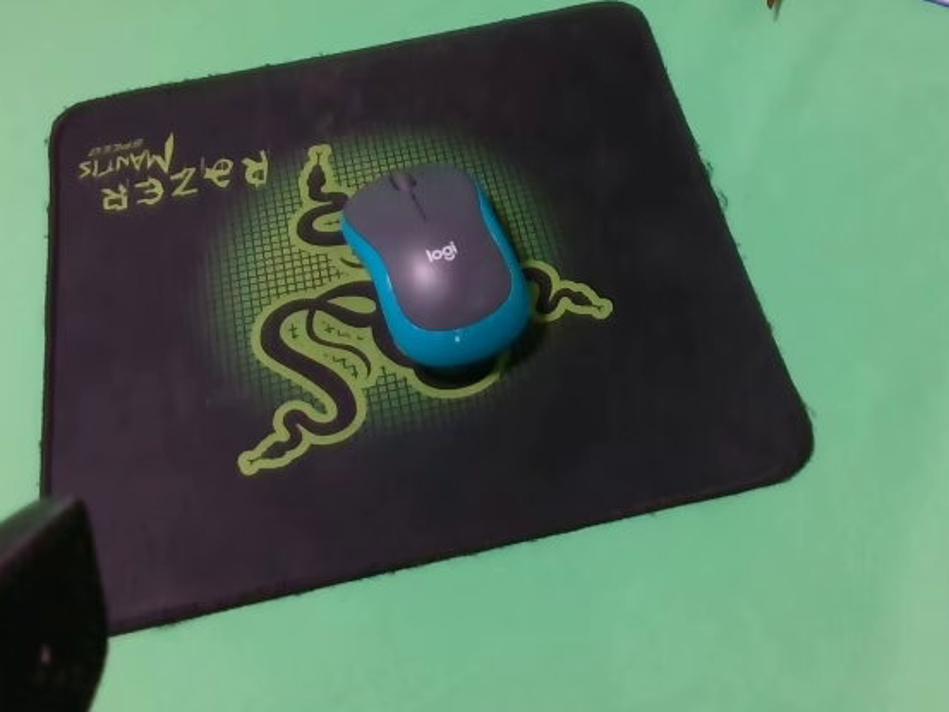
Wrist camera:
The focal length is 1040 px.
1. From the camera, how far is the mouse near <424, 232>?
Approx. 0.371 metres
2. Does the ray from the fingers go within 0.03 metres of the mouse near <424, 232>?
No
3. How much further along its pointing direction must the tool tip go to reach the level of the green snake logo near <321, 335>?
Approx. 0.254 metres
